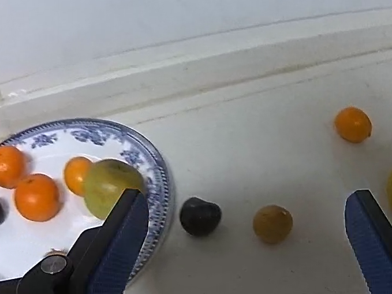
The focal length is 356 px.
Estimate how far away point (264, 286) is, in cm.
21.9
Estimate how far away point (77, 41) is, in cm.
33.5
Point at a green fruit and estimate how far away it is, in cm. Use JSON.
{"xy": [109, 186], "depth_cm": 23.6}
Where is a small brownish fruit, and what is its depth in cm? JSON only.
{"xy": [272, 224], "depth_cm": 24.0}
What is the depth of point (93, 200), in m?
0.23
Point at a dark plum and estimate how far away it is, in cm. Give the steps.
Location: (200, 216)
Endpoints: (179, 211), (218, 224)
Apparent size = √((218 - 179)² + (224 - 211)²) = 41 px
Real size ≈ 3.0 cm
Depth = focal length × real size / apparent size = 356 × 3.0 / 41 = 26.0 cm
